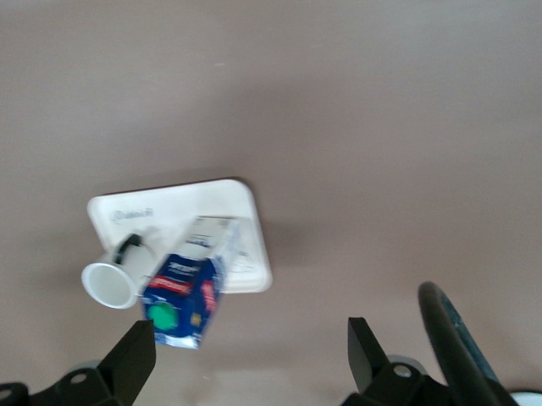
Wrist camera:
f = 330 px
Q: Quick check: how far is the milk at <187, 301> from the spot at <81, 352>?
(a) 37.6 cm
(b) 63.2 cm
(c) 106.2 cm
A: (b) 63.2 cm
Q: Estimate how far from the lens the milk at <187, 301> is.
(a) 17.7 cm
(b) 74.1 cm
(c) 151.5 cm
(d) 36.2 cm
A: (d) 36.2 cm
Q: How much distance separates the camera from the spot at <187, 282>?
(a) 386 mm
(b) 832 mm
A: (a) 386 mm
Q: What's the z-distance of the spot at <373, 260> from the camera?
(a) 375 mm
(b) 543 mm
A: (b) 543 mm
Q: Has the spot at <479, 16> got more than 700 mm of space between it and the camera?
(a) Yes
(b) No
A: (b) No
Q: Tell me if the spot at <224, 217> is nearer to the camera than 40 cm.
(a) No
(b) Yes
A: (a) No
